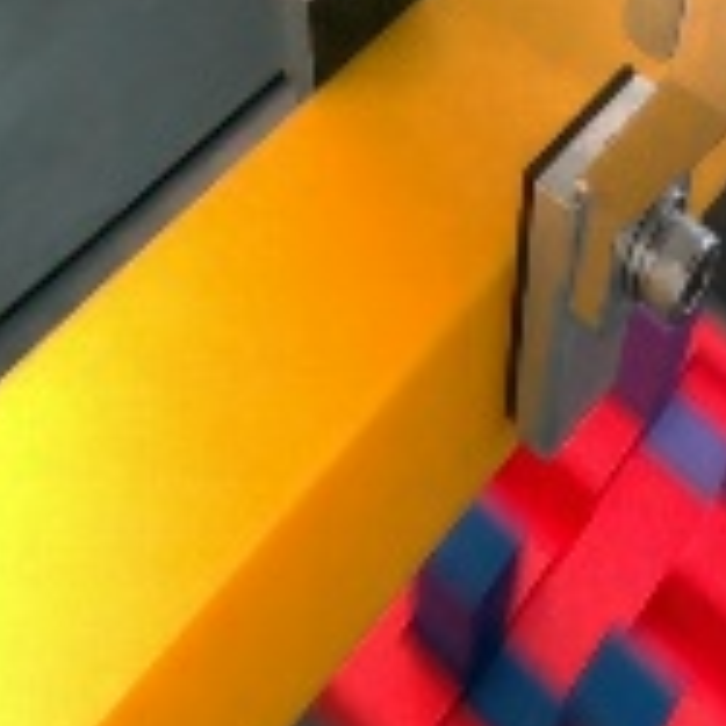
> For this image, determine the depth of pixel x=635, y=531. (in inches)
15.9
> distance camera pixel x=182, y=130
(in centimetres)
59.0
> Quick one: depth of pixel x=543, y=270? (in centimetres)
12.1
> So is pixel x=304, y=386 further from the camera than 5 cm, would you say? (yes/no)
Yes.
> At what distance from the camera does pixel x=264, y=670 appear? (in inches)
4.7
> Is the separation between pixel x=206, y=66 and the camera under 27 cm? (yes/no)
No.
